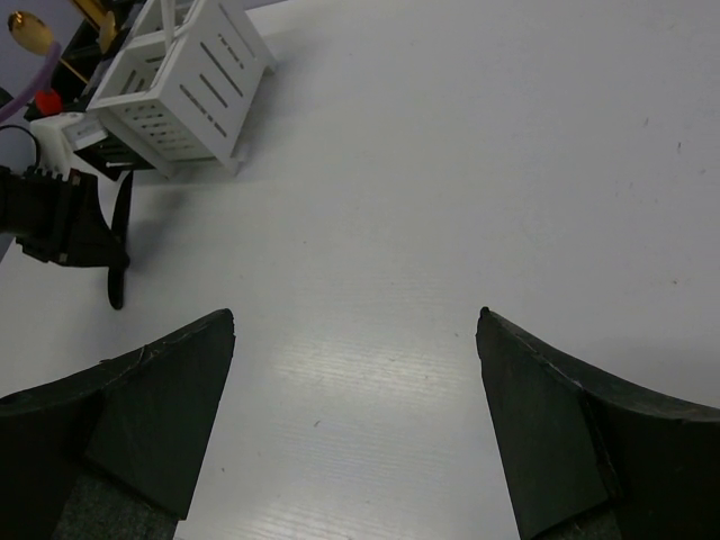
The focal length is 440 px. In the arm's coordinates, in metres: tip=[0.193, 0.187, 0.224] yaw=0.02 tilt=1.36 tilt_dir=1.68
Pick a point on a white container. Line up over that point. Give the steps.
White container: pixel (176, 106)
Going straight down, the gripper lands at: (469, 414)
Gap right in the image ~ -0.245 m
Gap up in the image ~ 0.293 m
Image right, in the arm's axes = (cos(yaw), sin(yaw)) = (cos(0.02), sin(0.02)) = (1.000, 0.020)
Image up, in the arm's axes = (-sin(yaw), cos(yaw)) = (-0.020, 1.000)
Move = gap right * image right + gap up * image up = -0.245 * (1.000, 0.020) + 0.293 * (-0.020, 1.000) = (-0.251, 0.288) m
Goal = tip + move = (0.193, 0.187) + (-0.251, 0.288) = (-0.058, 0.475) m
Length of the move = sqrt((-0.251)**2 + 0.288**2) = 0.382 m
Lined up already (within 0.02 m)? 0.382 >= 0.02, so no
